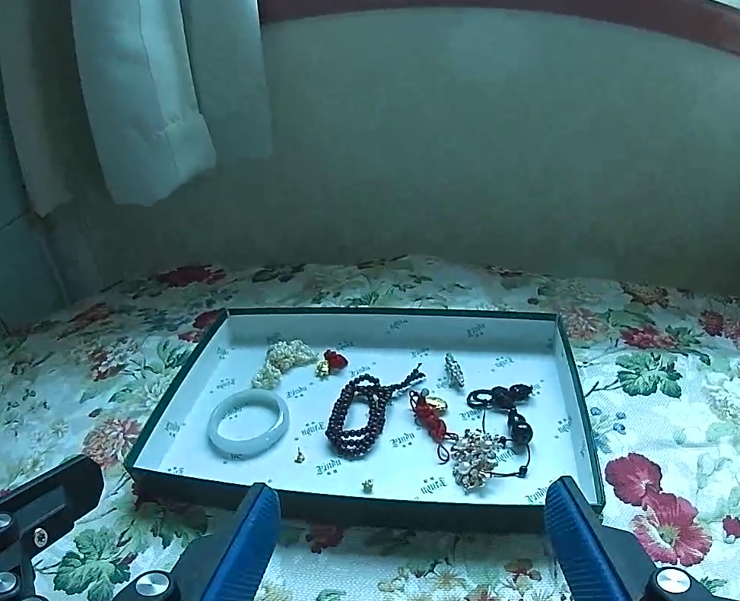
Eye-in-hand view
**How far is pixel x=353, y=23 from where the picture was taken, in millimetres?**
538 millimetres

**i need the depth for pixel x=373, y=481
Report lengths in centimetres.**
30.8 centimetres

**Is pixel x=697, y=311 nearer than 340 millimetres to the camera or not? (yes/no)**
no

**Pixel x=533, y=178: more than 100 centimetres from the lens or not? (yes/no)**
no

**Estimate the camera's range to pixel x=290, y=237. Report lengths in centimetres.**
68.4 centimetres

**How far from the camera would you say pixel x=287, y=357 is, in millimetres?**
422 millimetres

